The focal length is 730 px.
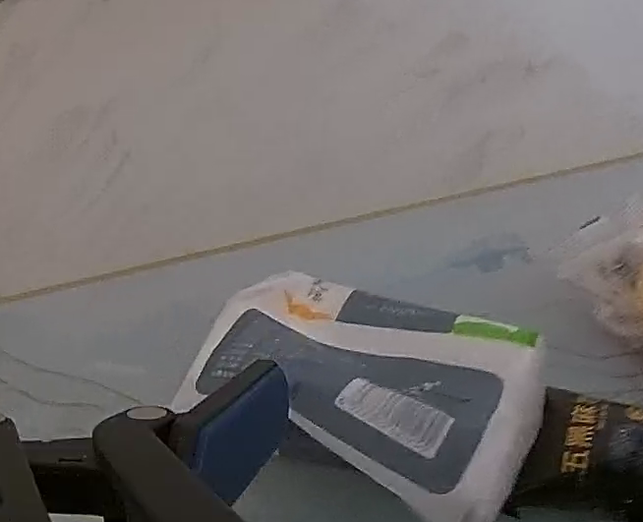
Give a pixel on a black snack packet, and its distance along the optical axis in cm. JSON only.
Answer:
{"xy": [618, 469], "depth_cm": 21.9}

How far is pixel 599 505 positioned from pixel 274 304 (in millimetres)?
139

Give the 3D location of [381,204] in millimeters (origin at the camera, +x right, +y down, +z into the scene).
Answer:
(29, -27, 354)

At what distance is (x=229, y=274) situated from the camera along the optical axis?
0.334 m

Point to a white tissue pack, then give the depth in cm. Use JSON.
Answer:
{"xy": [378, 395], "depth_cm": 22.2}

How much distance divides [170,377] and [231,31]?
0.259m

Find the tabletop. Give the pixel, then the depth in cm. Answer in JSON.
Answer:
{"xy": [338, 71], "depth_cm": 42.9}

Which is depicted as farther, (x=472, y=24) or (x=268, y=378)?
(x=472, y=24)

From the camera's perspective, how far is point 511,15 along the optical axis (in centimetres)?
45.5

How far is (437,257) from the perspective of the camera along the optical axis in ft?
1.076

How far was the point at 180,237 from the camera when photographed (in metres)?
0.354

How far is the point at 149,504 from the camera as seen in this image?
3.15 inches

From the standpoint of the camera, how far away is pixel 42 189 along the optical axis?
15.29 inches

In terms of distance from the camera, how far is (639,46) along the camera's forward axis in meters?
0.424

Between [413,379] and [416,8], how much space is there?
31.2 cm

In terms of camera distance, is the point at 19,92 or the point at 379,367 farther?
the point at 19,92

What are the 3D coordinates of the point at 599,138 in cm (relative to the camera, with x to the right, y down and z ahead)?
(14.7, -6.5, 36.9)

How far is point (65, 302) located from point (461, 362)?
0.190 metres

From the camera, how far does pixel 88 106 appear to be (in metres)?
0.435

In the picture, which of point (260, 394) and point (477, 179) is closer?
point (260, 394)
